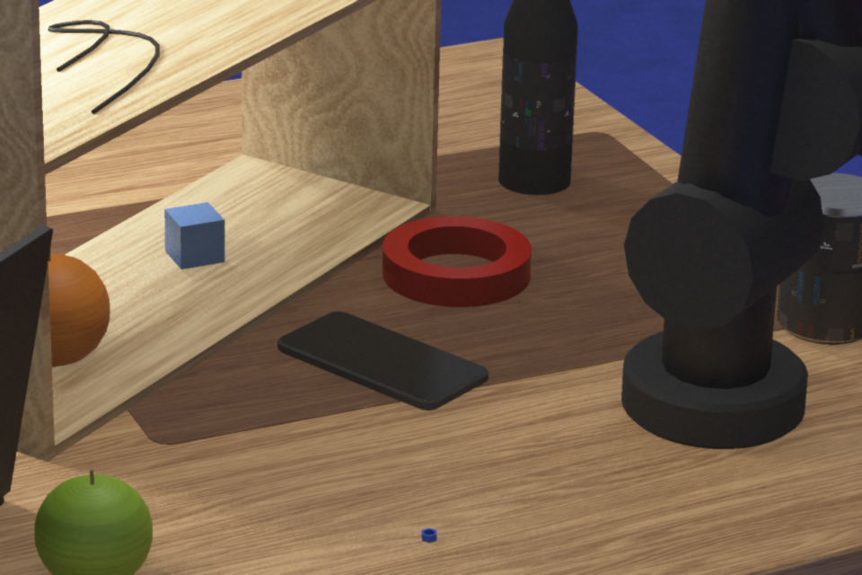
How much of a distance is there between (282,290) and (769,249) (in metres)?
0.419

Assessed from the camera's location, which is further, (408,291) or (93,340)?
(408,291)

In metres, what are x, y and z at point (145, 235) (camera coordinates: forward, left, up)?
(2.357, 0.224, 0.040)

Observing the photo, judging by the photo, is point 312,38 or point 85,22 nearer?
point 85,22

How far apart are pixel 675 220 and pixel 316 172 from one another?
0.514 metres

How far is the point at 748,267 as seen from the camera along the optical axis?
2.011 metres

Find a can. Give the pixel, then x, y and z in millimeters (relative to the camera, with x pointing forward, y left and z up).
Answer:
(831, 272), at (2200, -292, 11)

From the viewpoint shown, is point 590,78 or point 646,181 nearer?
point 646,181

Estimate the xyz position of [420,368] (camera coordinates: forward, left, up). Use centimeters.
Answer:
(216.1, 0.7, -5.8)

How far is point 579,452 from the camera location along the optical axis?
2.072m

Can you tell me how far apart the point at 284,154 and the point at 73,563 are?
2.264ft

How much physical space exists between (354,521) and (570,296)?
38.1cm

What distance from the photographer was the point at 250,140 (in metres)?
2.498

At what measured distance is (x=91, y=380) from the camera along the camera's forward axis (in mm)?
2133

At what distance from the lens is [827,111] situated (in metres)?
1.977

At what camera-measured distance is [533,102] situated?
243.0 cm

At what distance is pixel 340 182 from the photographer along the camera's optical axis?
2459 mm

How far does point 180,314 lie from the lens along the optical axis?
2231 millimetres
